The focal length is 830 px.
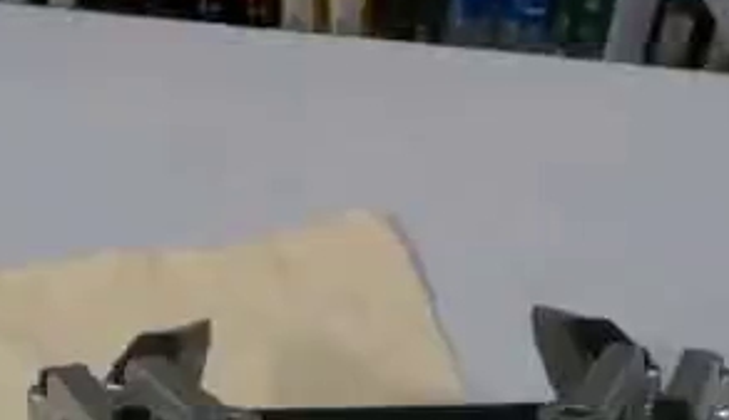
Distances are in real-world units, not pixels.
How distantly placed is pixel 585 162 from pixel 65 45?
253mm

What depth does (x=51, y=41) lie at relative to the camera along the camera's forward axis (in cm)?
40.0

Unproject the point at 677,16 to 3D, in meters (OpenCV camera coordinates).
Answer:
(0.454, -0.281, 1.181)

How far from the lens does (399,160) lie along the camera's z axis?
34.2cm

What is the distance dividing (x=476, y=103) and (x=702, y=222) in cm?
11.4

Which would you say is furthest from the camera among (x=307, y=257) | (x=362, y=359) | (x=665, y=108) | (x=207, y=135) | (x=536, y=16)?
(x=536, y=16)

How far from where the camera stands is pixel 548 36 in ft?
3.967

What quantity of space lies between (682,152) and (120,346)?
9.85 inches

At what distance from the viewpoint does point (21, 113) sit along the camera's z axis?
35.1 centimetres

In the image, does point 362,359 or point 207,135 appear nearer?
point 362,359

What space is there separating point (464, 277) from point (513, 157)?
8.1 cm

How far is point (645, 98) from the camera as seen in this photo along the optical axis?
0.399 metres

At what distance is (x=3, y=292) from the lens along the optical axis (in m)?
0.268

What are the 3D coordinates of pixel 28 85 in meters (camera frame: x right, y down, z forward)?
(-0.152, -0.056, 0.368)

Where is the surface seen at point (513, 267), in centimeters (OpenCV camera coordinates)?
(5.3, 2.0, 29.6)

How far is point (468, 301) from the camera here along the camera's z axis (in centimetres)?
28.1

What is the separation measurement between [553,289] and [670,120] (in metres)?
0.141

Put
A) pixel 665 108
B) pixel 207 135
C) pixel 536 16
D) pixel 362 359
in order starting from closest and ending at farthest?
pixel 362 359
pixel 207 135
pixel 665 108
pixel 536 16

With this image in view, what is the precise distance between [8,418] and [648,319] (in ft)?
0.661

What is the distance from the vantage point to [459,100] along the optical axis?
1.259 ft

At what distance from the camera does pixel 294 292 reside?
278 mm

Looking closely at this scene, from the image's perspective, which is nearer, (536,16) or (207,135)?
(207,135)

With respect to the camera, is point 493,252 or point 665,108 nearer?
point 493,252
